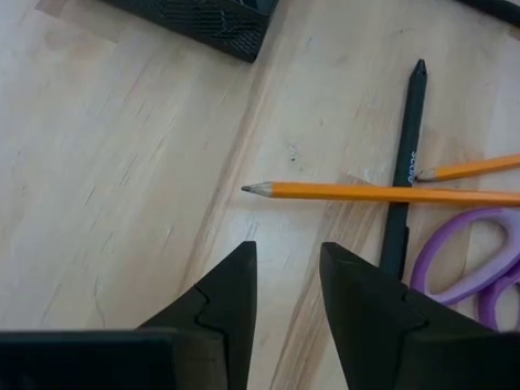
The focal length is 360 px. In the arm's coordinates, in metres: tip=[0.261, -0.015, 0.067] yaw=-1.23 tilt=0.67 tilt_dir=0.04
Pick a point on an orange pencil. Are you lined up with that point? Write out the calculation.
Orange pencil: at (273, 190)
Spot straight below the gripper: (247, 273)
Offset right in the image ≈ 0.006 m
Offset up in the image ≈ 0.035 m
Image right, in the arm's axes = (cos(yaw), sin(yaw)) = (cos(-1.23), sin(-1.23)) = (0.334, -0.942)
Image up, in the arm's axes = (-sin(yaw), cos(yaw)) = (0.942, 0.334)
Move = offset right × image right + offset up × image up = 0.006 × (0.334, -0.942) + 0.035 × (0.942, 0.334) = (0.035, 0.006) m
Target = tip + move = (0.261, -0.015) + (0.035, 0.006) = (0.296, -0.009) m
Distance to move = √(0.035² + 0.006²) = 0.036 m
Lined up (within 0.02 m)? 0.036 ≥ 0.02, so no
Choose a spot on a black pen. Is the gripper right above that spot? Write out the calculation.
Black pen: at (393, 253)
Spot straight below the gripper: (247, 273)
Offset right in the image ≈ 0.074 m
Offset up in the image ≈ 0.011 m
Image right, in the arm's axes = (cos(yaw), sin(yaw)) = (cos(-1.23), sin(-1.23)) = (0.334, -0.942)
Image up, in the arm's axes = (-sin(yaw), cos(yaw)) = (0.942, 0.334)
Move = offset right × image right + offset up × image up = 0.074 × (0.334, -0.942) + 0.011 × (0.942, 0.334) = (0.035, -0.066) m
Target = tip + move = (0.261, -0.015) + (0.035, -0.066) = (0.296, -0.081) m
Distance to move = √(0.035² + (-0.066)²) = 0.075 m
Lined up (within 0.02 m)? 0.075 ≥ 0.02, so no
